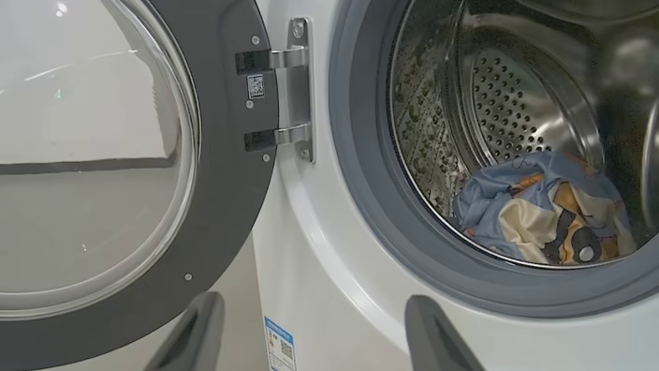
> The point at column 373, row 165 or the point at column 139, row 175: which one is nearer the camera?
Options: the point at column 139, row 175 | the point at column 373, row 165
the point at column 139, row 175
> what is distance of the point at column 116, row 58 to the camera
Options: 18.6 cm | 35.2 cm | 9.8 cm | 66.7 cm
35.2 cm
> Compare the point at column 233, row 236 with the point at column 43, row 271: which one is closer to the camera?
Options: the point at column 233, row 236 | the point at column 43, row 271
the point at column 43, row 271
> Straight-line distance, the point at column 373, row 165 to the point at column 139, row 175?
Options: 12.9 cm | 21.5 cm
21.5 cm
